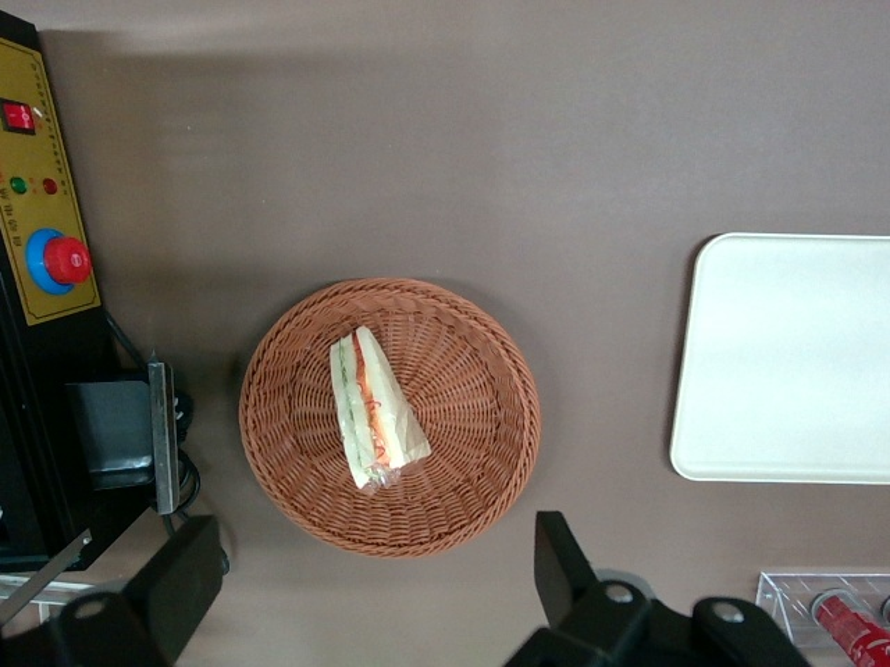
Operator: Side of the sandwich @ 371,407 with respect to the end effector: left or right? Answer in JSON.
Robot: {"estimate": "left"}
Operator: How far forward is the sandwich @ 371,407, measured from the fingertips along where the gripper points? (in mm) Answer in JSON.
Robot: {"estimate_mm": 308}
